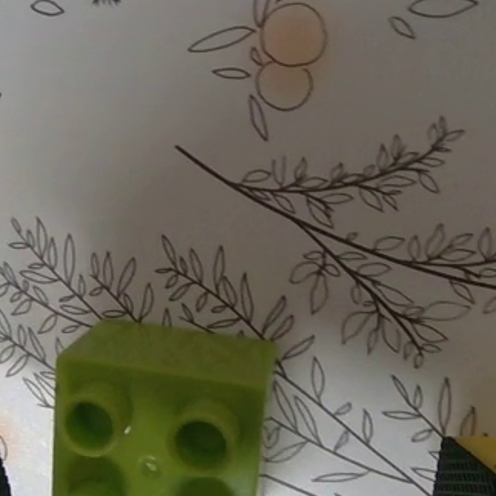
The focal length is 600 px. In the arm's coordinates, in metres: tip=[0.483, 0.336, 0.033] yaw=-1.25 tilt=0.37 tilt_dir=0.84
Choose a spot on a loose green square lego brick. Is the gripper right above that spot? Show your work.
Loose green square lego brick: at (166, 447)
Going straight down, the gripper lands at: (222, 467)
Gap right in the image ≈ -0.006 m
Gap up in the image ≈ 0.006 m
Image right, in the arm's axes = (cos(yaw), sin(yaw)) = (cos(-1.25), sin(-1.25)) = (0.315, -0.949)
Image up, in the arm's axes = (-sin(yaw), cos(yaw)) = (0.949, 0.315)
Move = gap right × image right + gap up × image up = -0.006 × (0.315, -0.949) + 0.006 × (0.949, 0.315) = (0.004, 0.008) m
Target = tip + move = (0.483, 0.336) + (0.004, 0.008) = (0.487, 0.344) m
Length of the move = √(0.004² + 0.008²) = 0.009 m
Lined up (within 0.02 m)? 0.009 < 0.02, so yes
